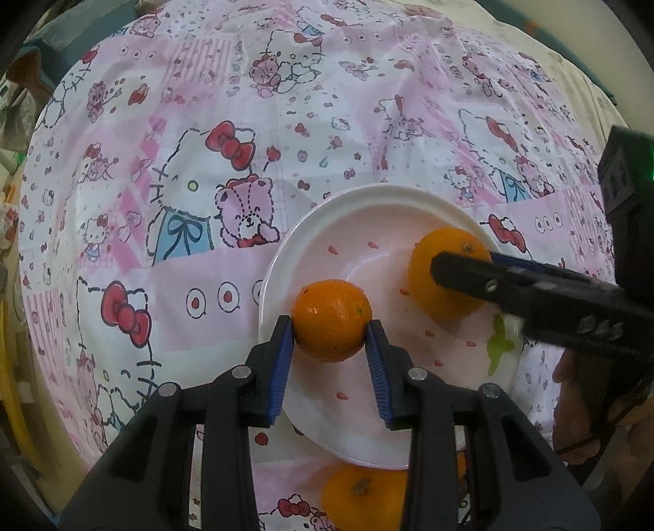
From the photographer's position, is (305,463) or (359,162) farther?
(359,162)

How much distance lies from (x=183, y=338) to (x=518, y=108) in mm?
515

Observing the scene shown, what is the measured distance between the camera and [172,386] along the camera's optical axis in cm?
6.5

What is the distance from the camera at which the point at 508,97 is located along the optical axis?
27.1 centimetres

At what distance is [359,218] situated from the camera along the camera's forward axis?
17.7 cm

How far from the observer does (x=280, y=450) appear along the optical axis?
0.413 ft

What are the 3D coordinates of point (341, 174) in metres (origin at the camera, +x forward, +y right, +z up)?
(0.183, 0.010, 0.066)

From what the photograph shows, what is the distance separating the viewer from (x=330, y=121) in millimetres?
194

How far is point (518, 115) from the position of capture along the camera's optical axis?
0.840 feet

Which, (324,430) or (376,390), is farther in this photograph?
(324,430)

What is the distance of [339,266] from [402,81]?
8.98 inches

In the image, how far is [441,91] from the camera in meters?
0.26

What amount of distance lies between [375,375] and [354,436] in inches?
2.72

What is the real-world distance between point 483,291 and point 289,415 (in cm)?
11.8

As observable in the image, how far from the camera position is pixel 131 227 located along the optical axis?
14.6 cm

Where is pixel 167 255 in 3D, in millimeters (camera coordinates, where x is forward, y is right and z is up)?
(148, -111, 5)

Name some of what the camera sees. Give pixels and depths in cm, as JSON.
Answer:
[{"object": "pink patterned cloth", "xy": [204, 163], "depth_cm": 17.4}]

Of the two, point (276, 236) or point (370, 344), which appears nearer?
point (370, 344)
